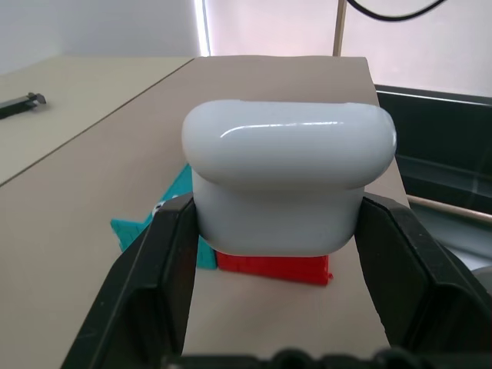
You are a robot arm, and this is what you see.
More than 1.1 inches wide: is that true of the case?
[a] No [b] Yes
=> b
